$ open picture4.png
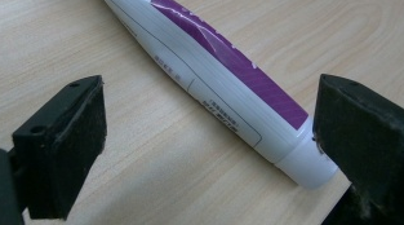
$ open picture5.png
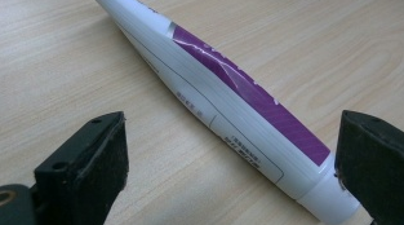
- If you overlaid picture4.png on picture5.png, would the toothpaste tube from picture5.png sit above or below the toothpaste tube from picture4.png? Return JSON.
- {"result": "below"}
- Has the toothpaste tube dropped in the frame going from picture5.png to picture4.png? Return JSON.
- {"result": "no"}
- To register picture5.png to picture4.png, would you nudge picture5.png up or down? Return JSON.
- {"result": "up"}
